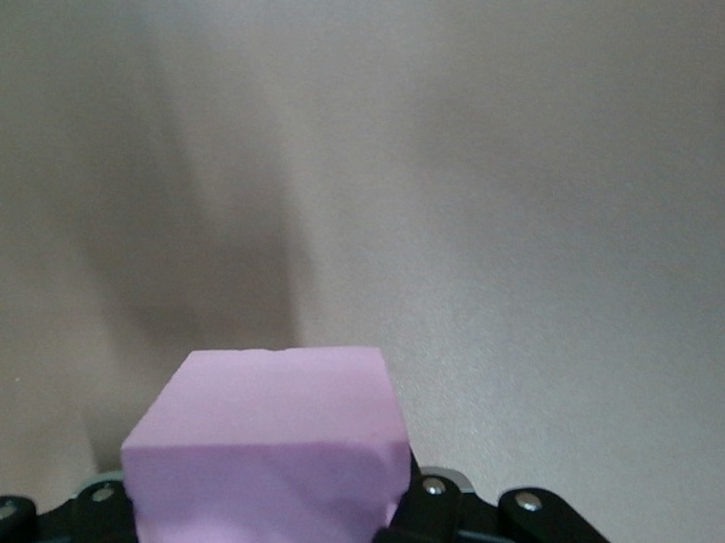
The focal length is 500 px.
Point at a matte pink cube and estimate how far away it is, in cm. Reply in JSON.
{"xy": [267, 454], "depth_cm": 10.3}
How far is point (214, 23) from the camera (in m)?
0.22
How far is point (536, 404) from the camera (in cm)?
24.0
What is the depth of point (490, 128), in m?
0.23
